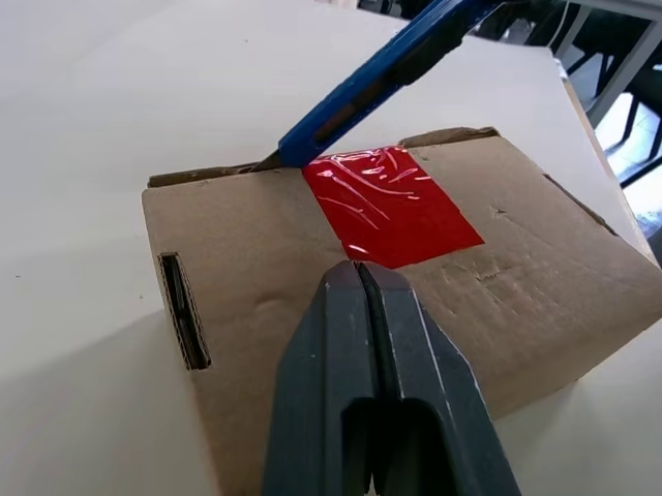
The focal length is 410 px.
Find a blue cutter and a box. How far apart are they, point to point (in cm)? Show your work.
Blue cutter: pixel (440, 26), depth ≈ 10.4 cm
Box: pixel (541, 295), depth ≈ 10.8 cm
Gap across the image ≈ 7.5 cm
Depth gap = 10.8 - 10.4 = 0.4 cm
Straight-line distance = sqrt(gap across the image^2 + depth gap^2) = sqrt(7.5^2 + 0.4^2) = 7.5 cm
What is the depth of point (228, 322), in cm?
9.5
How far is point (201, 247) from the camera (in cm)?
10.9
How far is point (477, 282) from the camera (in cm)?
10.7
